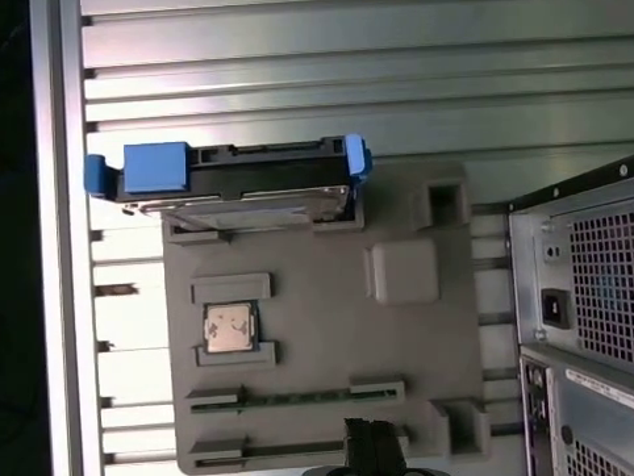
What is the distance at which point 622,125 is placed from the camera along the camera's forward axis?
0.378 metres

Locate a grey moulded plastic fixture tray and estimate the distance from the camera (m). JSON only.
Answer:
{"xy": [412, 357], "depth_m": 0.364}

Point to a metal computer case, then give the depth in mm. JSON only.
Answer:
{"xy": [622, 357], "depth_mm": 258}

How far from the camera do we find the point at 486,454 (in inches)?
12.74

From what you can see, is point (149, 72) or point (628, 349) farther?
point (149, 72)

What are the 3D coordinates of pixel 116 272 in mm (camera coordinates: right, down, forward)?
(-144, 25, 378)

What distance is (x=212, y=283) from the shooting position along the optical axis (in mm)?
359

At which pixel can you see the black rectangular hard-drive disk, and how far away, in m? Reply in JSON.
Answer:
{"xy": [229, 178], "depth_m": 0.222}

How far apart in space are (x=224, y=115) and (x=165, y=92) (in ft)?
0.153

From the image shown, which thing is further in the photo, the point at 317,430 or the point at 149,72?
the point at 149,72

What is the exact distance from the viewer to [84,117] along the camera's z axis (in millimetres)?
386

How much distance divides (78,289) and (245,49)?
21.3 centimetres

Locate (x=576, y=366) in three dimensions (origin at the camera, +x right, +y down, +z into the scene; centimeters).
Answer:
(14.2, 7.0, 27.8)

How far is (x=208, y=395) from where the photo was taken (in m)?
0.349

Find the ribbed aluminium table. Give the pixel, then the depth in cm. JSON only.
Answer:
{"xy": [372, 40], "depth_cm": 38.4}

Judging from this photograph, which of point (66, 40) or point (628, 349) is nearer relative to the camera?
point (628, 349)

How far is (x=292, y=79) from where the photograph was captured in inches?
15.11

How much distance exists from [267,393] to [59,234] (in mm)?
189

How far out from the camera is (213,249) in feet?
1.211

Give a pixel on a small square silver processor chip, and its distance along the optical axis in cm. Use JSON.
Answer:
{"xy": [229, 328], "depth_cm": 35.7}

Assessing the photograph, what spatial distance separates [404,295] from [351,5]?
25.3 cm

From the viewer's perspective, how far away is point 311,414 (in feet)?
1.190
